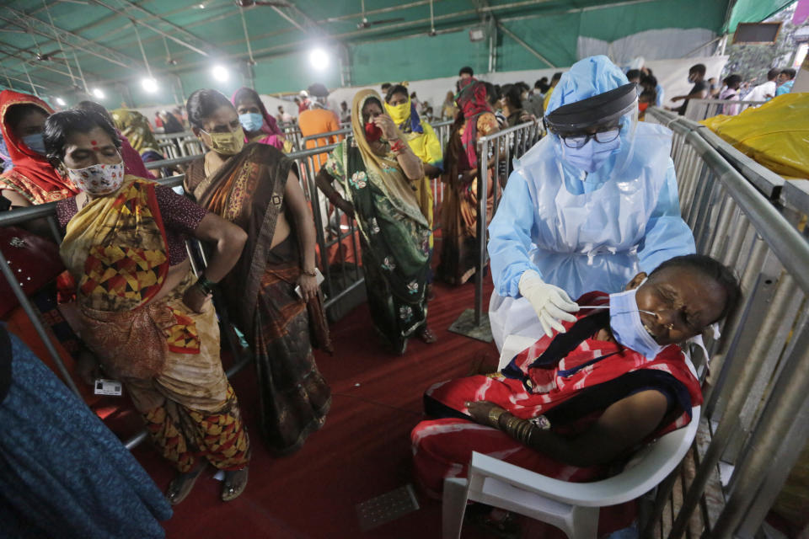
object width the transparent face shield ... 222 mm
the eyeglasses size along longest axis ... 141 mm
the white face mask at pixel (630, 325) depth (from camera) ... 889 mm
